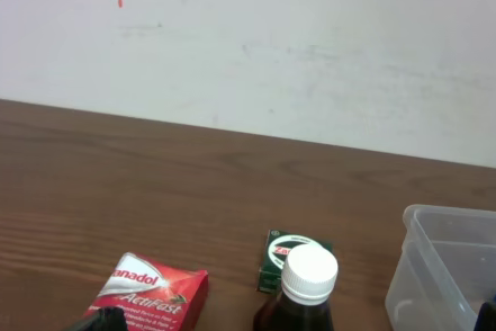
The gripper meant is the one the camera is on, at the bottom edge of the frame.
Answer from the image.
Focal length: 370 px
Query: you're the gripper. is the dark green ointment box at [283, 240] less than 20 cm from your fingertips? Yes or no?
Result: no
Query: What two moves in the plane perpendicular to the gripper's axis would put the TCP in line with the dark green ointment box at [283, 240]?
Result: left by 0.9 cm, down by 11.8 cm
